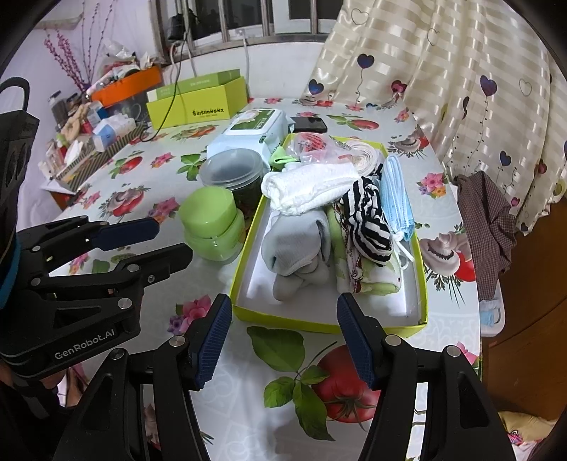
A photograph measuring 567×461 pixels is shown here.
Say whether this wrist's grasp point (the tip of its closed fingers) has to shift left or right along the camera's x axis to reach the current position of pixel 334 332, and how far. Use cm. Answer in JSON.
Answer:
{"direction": "right", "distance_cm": 3.8}

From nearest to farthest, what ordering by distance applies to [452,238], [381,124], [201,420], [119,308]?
1. [119,308]
2. [201,420]
3. [452,238]
4. [381,124]

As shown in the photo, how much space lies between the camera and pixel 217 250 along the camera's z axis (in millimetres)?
188

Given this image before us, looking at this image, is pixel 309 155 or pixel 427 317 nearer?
pixel 427 317

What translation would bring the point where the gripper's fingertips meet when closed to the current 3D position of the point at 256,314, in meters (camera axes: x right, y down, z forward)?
(-0.020, 0.016, 0.020)

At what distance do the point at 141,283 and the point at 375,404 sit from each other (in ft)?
0.591

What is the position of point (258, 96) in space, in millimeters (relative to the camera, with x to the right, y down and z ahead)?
(-79, -460, 584)

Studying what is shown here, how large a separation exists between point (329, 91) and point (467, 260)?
55.0 centimetres

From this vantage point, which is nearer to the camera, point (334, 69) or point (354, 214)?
point (354, 214)

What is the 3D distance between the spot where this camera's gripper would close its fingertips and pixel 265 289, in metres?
0.058

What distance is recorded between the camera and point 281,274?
169 mm

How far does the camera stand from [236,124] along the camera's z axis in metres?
0.284

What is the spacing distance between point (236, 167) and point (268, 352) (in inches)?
7.32

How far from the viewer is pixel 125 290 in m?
0.086

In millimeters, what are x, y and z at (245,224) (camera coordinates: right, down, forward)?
(-40, -18, 229)

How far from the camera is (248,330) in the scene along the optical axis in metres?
0.168

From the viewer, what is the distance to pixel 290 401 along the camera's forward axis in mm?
129

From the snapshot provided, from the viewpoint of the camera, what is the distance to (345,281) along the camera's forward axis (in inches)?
6.52

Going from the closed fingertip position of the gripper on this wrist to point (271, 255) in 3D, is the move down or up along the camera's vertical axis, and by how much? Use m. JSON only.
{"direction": "up", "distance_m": 0.025}

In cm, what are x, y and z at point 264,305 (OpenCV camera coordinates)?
(-1.6, 5.4, 17.7)

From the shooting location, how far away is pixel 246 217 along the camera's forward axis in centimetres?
23.5

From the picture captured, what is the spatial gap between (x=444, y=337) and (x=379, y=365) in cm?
14.4

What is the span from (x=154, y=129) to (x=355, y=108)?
1.971 feet

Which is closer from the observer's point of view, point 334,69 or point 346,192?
point 346,192

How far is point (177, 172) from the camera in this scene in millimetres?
330

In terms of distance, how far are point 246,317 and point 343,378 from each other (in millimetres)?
90

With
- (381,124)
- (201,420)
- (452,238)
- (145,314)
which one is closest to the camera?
(201,420)
